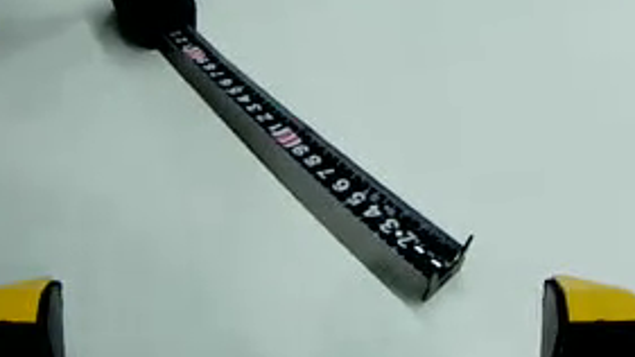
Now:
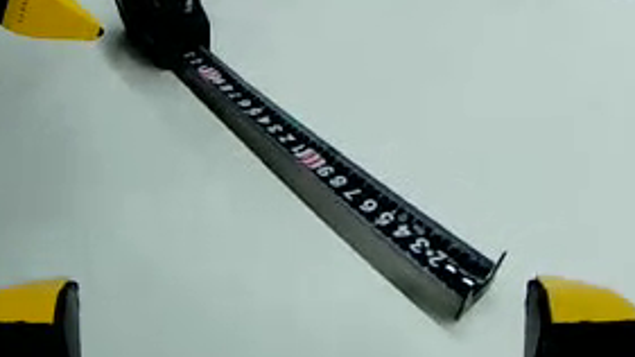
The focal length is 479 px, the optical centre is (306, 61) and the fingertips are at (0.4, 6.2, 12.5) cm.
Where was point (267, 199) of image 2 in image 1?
[247, 180]
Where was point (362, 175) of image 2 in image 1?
[336, 154]
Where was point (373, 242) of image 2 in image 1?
[346, 223]
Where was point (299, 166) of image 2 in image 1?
[276, 145]
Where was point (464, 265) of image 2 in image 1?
[432, 246]
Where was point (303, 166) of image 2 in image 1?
[280, 145]
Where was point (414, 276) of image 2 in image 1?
[384, 257]
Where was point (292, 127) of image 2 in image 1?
[270, 106]
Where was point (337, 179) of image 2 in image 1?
[312, 158]
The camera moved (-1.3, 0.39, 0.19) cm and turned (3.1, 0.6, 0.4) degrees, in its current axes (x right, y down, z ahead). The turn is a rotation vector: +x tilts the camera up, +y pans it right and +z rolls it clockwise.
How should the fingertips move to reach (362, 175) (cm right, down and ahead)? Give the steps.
In image 1: (336, 154)
Lens distortion: small
Without the rotation = (336, 154) rotated by (-3.1, -0.6, -0.4) degrees = (332, 181)
Disparity in x = 332 − 362 = -30 px
Pixels from centre = 332 − 306 = 26 px
Depth = (focal length × move right − pixels from centre × move ahead) / disparity = (479 × (-1.3) − 26 × 0.19) / (-30) = (-622.7 − 4.94) / (-30) = -627.64 / (-30) = 20.9 cm
Right of the camera = (x − centre x) × depth / focal length = (362 − 306) × 20.9 / 479 = 2.4 cm
Down from the camera = (y − centre y) × depth / focal length = (175 − 61) × 20.9 / 479 = 5.0 cm
From the fingertips = (right, down, depth) − fingertips = (2.4, 5.0, 20.9) − (0.4, 6.2, 12.5) = (2.0, -1.2, 8.4) cm
Between the fingers? no
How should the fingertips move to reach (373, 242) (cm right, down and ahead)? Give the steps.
In image 1: (346, 223)
Lens distortion: too large to triangulate
Estimated depth ≈ 18.8 cm
Right of the camera ≈ 2.8 cm
Down from the camera ≈ 7.5 cm
From the fingertips = (right, down, depth) − fingertips = (2.8, 7.5, 18.8) − (0.4, 6.2, 12.5) = (2.4, 1.3, 6.3) cm
Between the fingers? no
